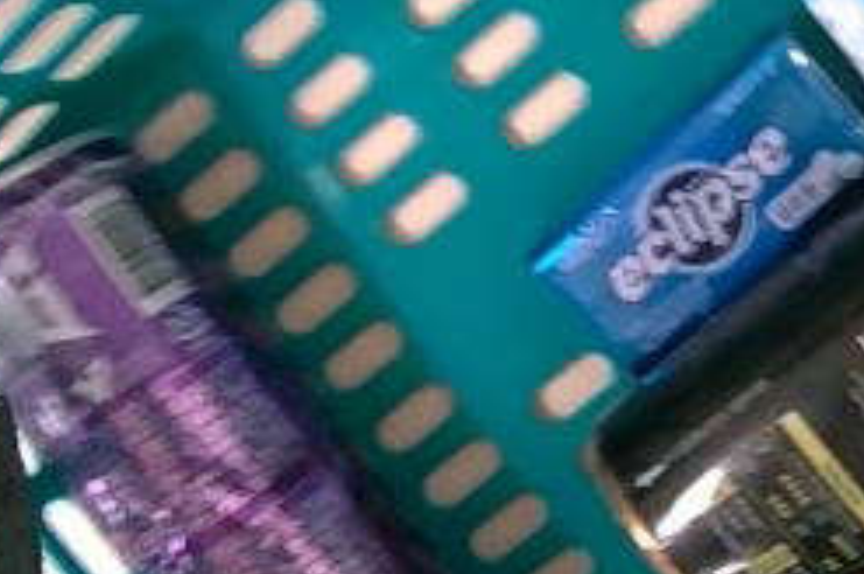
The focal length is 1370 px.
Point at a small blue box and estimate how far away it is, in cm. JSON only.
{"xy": [764, 162], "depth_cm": 29.5}
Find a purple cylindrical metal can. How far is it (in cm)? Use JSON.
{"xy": [180, 435], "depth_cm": 28.2}
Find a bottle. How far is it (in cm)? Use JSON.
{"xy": [841, 428], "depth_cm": 26.3}
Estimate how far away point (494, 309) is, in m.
0.328
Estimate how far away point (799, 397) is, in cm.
26.5
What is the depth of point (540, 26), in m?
0.316
